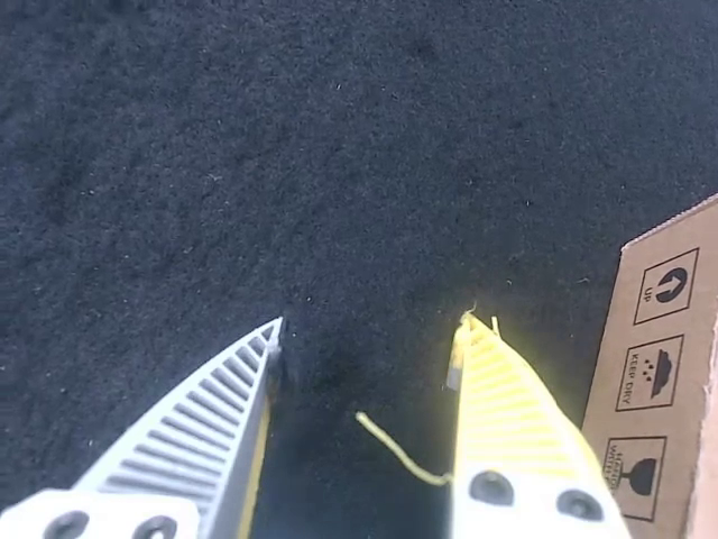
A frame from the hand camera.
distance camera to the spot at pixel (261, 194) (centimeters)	18.0
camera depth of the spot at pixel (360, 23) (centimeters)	21.7
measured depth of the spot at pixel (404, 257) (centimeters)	18.1
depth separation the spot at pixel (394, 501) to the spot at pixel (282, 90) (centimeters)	4.6
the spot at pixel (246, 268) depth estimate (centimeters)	16.9
